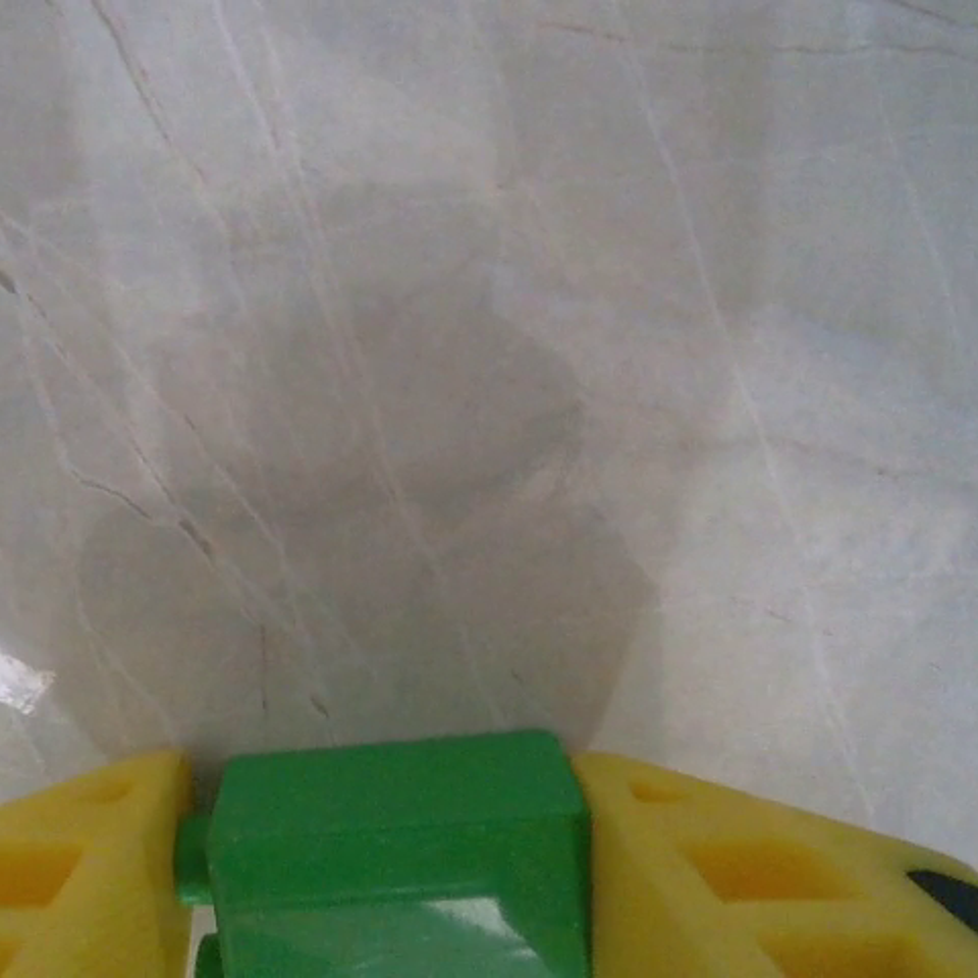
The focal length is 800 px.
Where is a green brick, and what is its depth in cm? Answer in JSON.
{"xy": [388, 834], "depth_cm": 8.1}
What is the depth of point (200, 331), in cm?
8.1
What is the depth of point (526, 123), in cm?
7.8
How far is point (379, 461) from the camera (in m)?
0.085
